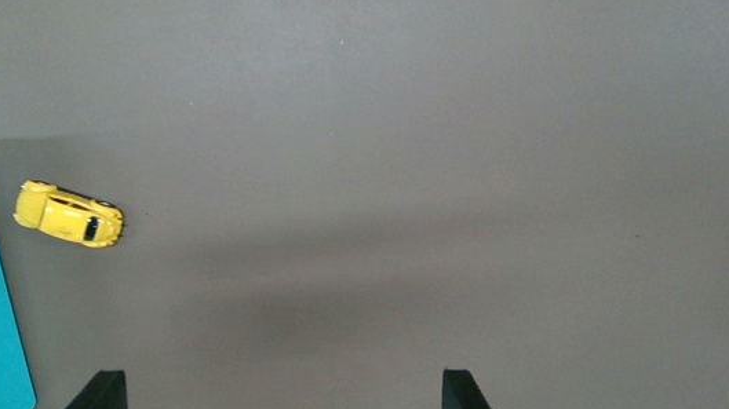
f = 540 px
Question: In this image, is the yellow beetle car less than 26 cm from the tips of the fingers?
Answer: nope

